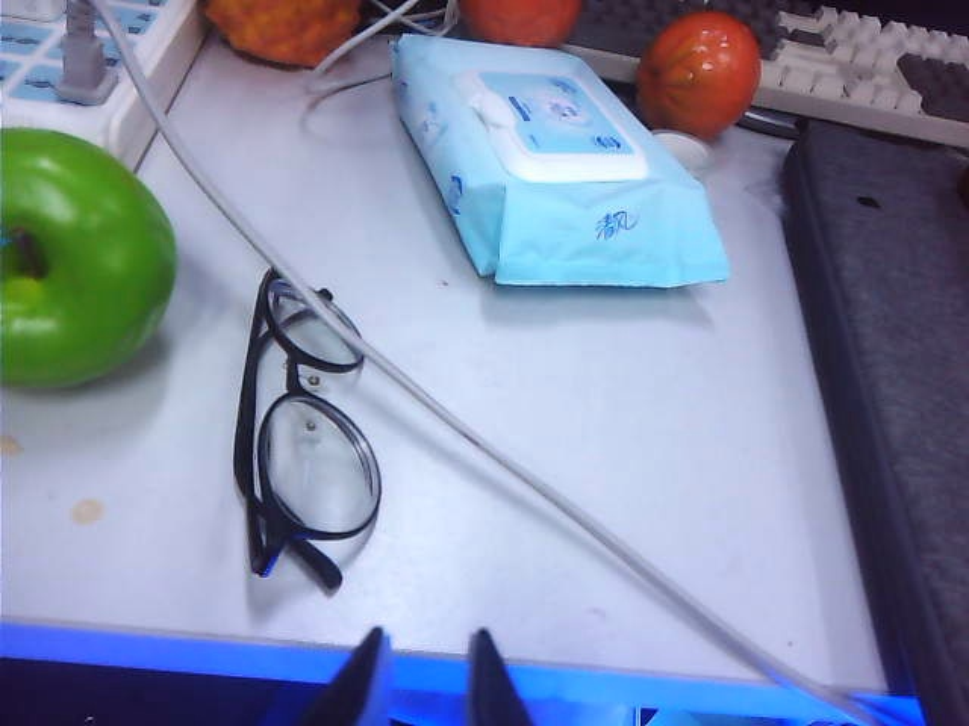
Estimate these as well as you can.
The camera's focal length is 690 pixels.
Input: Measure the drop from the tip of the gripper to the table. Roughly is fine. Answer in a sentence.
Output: To bring its tips level with the table, the hand must descend 11 cm.
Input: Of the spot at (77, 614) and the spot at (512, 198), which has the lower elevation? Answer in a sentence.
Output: The one that's lower is the spot at (77, 614).
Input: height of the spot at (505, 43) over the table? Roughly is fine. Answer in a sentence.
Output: The spot at (505, 43) is 4 cm above the table.
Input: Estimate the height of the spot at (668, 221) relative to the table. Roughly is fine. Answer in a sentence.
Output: Relative to the table, the height of the spot at (668, 221) is 4 cm.
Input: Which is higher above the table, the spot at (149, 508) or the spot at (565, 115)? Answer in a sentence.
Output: Of the spot at (149, 508) and the spot at (565, 115), the spot at (565, 115) is higher.
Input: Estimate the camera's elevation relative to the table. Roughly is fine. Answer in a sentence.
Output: The camera is 20 cm above the table.
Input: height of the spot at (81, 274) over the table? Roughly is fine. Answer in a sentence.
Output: Measured up from the table, the spot at (81, 274) is at 5 cm.
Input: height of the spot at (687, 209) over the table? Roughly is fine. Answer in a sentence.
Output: Relative to the table, the height of the spot at (687, 209) is 4 cm.
